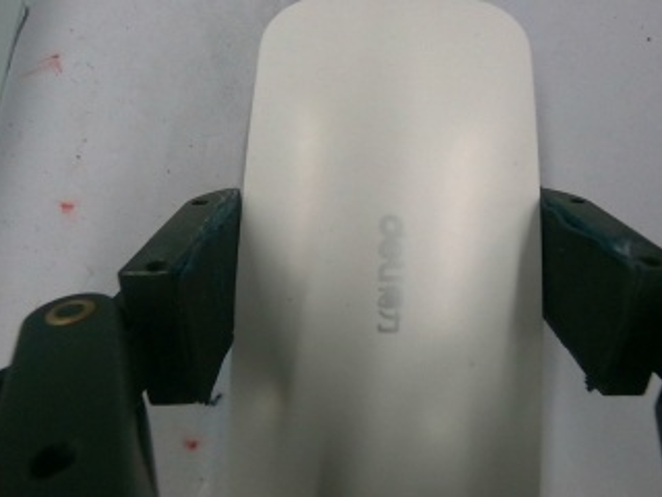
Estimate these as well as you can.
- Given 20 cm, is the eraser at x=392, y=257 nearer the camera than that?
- yes
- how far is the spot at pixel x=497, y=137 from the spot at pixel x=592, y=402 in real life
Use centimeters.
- 7.2 cm
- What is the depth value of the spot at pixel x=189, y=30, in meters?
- 0.133 m
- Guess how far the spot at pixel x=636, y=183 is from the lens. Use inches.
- 4.5 in
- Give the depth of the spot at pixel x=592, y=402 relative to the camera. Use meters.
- 0.109 m
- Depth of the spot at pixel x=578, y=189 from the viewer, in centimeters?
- 11.6 cm
